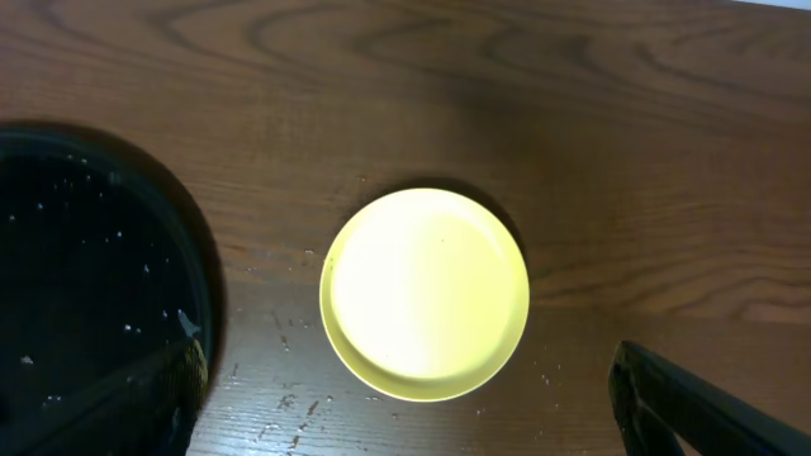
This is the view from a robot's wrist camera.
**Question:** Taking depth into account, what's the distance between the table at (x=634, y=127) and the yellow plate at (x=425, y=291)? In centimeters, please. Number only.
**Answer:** 27.9

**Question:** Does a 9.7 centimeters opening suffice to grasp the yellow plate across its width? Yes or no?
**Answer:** No

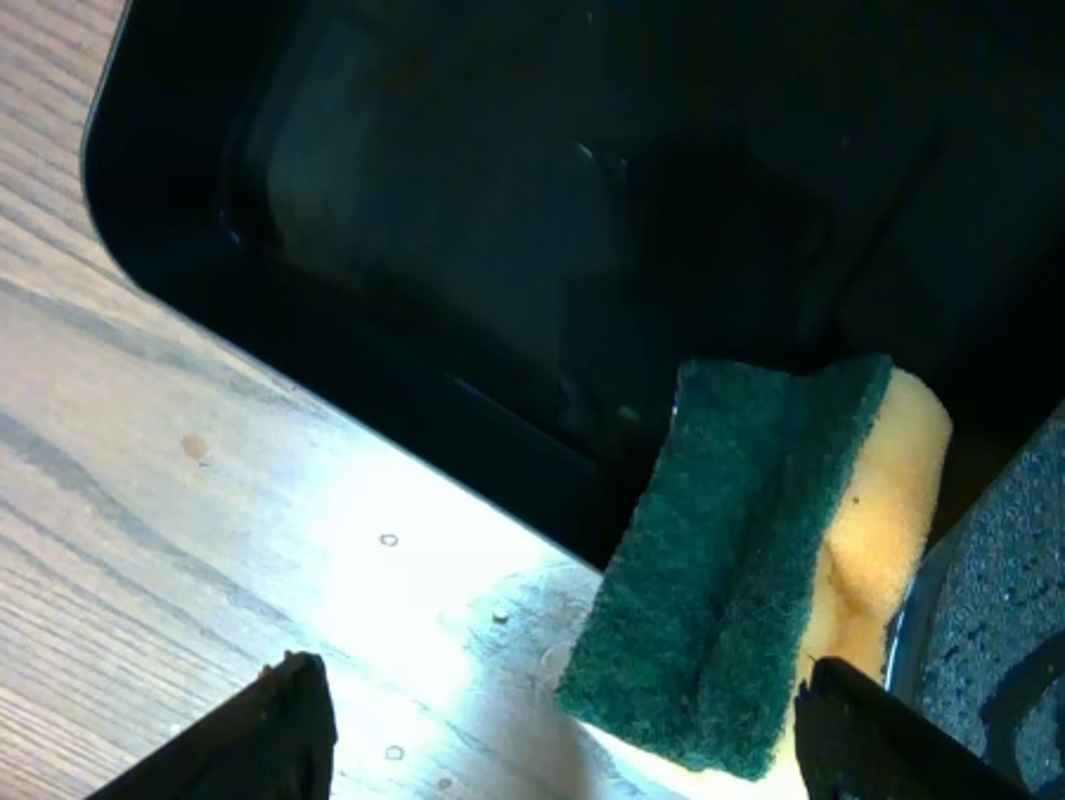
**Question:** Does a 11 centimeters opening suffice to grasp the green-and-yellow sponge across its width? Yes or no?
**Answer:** Yes

